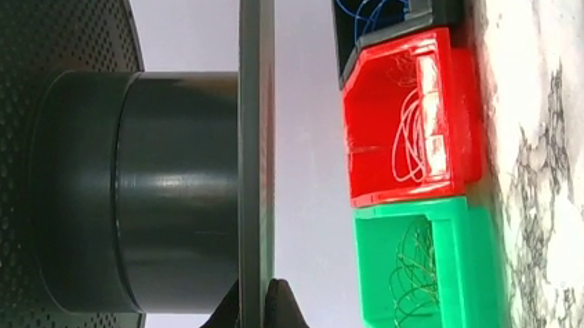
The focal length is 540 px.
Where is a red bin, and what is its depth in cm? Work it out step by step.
Location: (425, 101)
Opposite edges: (402, 37), (421, 199)
Size in the image = √((421 - 402)² + (199 - 37)²) = 163 px
Real size ≈ 12.1 cm
Depth = focal length × real size / size in the image = 540 × 12.1 / 163 = 40.1 cm
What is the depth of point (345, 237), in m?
0.707
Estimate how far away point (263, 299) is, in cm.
10.4
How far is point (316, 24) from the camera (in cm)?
62.6
